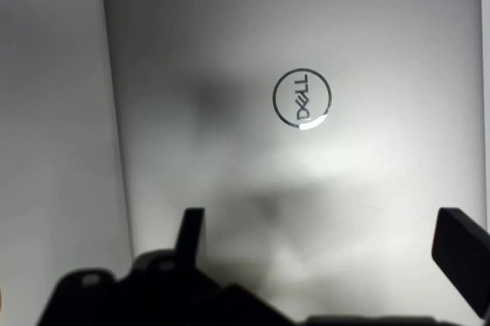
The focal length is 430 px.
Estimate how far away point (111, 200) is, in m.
0.269
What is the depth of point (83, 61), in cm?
25.7
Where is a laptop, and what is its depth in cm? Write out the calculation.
Position in the image: (301, 163)
Opposite edges: (122, 146), (483, 146)
Size in the image = 483 - 122 = 361 px
Real size ≈ 21.8 cm
Distance = focal length * real size / size in the image = 430 * 21.8 / 361 = 26.0 cm
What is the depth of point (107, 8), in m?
0.243
